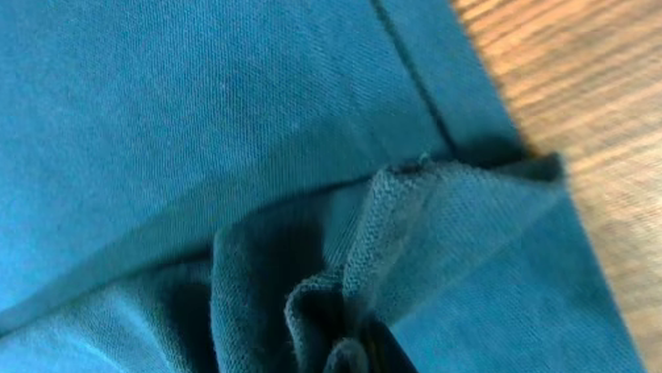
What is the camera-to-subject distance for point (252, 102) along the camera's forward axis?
141mm

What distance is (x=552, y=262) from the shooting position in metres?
0.125

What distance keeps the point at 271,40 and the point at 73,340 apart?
0.160 meters

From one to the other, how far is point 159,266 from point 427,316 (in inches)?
4.13

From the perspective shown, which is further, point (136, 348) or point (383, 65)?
point (136, 348)

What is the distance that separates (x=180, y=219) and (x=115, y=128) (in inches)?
1.60

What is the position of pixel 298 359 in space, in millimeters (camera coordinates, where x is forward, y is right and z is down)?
(73, -5, 29)

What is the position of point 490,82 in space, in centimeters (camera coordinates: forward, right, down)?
(11.6, 4.4, -2.9)

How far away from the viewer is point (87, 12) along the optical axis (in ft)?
0.482

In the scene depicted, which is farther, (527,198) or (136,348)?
(136,348)

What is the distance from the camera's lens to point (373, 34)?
0.123 metres

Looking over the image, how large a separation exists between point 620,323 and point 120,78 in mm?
181

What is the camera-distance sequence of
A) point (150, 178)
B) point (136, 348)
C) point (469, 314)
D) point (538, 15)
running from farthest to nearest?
point (136, 348), point (150, 178), point (469, 314), point (538, 15)

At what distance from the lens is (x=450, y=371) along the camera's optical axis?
145 millimetres

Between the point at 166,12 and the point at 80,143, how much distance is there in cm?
6.4

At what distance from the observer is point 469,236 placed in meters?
0.126

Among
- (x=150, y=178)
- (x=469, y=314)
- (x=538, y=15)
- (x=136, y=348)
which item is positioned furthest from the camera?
(x=136, y=348)

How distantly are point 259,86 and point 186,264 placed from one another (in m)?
0.076

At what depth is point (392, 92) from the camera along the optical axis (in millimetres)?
126

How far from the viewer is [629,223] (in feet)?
0.383

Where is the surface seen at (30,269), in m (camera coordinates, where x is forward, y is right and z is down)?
(0.194, -0.133, 0.037)

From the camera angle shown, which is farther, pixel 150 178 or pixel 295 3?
pixel 150 178

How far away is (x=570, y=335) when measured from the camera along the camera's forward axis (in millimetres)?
129
